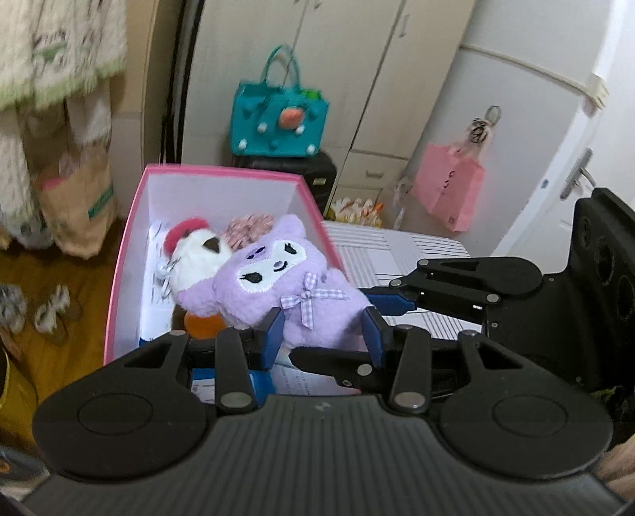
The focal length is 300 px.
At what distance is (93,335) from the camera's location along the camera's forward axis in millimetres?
765

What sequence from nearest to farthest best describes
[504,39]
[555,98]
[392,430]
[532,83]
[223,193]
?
[392,430]
[223,193]
[555,98]
[532,83]
[504,39]

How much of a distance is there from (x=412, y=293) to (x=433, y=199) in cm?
103.1

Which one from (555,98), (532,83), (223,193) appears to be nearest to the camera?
(223,193)

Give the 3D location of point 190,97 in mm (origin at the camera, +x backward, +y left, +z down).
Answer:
(-826, 431, -492)

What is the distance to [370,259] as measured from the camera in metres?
0.469

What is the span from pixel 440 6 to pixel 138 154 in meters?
1.343

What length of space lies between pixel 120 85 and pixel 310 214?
99.6cm

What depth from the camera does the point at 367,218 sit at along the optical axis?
4.444 ft

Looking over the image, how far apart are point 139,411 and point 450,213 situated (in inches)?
43.34

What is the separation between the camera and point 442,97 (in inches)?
44.63

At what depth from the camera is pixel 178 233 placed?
0.326 meters

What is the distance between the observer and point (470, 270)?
172 millimetres

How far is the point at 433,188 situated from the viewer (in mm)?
1098

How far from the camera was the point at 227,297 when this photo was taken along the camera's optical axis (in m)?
0.158

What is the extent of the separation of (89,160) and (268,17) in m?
0.748

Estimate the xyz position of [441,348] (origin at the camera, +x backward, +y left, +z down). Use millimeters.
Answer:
(-89, -40, 34)

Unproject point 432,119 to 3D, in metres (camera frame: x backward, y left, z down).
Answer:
(-1.199, -0.513, -0.574)

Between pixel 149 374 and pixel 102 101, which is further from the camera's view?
pixel 102 101

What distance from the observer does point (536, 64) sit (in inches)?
26.04

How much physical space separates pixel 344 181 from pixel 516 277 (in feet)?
3.949

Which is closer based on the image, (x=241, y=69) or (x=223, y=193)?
(x=223, y=193)

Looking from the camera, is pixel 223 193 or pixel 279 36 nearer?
pixel 223 193
